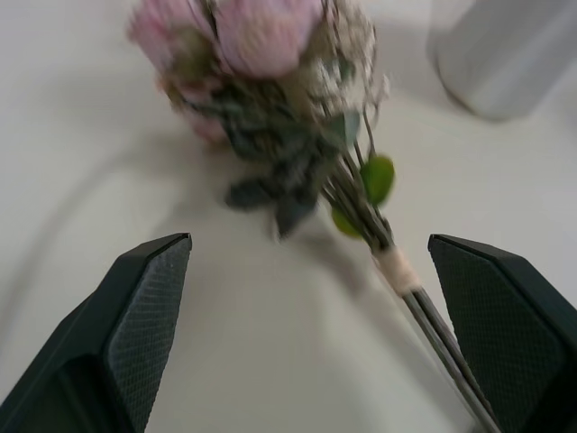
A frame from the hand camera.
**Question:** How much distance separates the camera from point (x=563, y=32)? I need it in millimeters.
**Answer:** I'd say 176 mm.

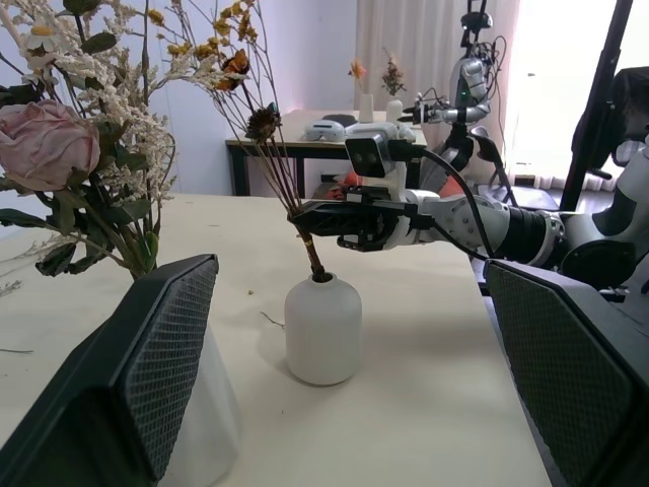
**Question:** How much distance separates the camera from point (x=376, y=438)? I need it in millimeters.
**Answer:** I'd say 322 mm.

